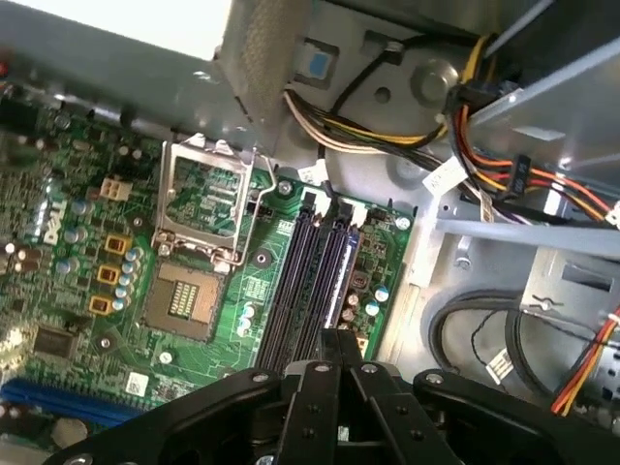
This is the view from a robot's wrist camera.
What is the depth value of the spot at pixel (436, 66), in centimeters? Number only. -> 23.0
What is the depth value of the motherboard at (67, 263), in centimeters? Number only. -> 21.4
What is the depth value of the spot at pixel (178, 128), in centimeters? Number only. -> 21.4
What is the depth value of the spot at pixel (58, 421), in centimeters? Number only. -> 22.3
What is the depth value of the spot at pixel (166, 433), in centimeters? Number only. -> 8.2
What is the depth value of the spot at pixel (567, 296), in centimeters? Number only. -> 18.8
